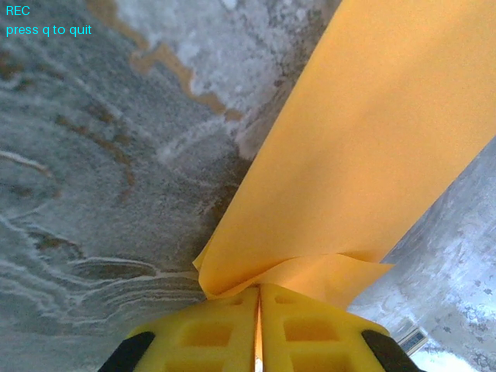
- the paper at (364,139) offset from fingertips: 1 in to the right, 2 in up and 0 in forward
